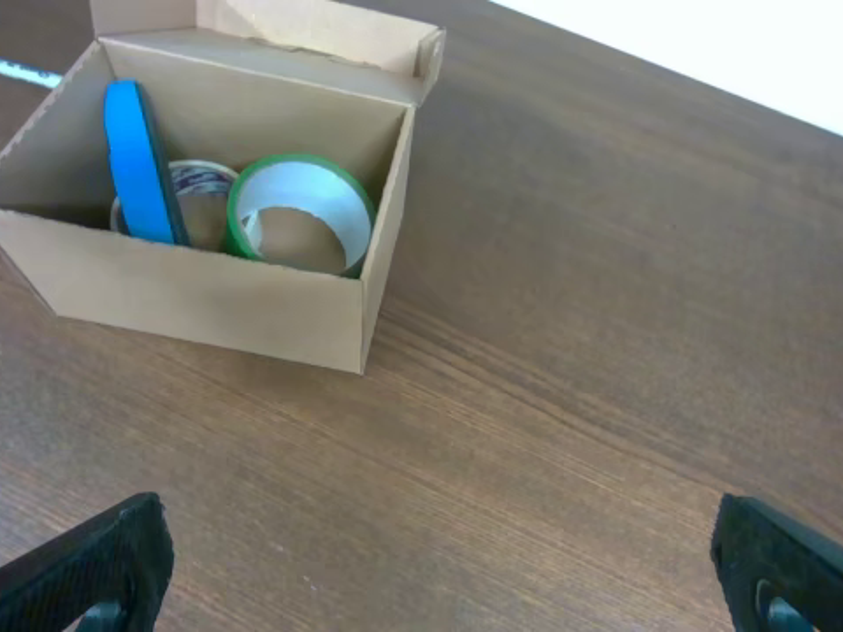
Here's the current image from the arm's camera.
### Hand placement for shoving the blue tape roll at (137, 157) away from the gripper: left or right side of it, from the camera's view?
right

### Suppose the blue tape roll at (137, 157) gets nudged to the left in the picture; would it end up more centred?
no

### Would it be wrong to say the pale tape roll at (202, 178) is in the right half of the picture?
yes

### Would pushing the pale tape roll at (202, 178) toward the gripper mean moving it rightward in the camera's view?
yes

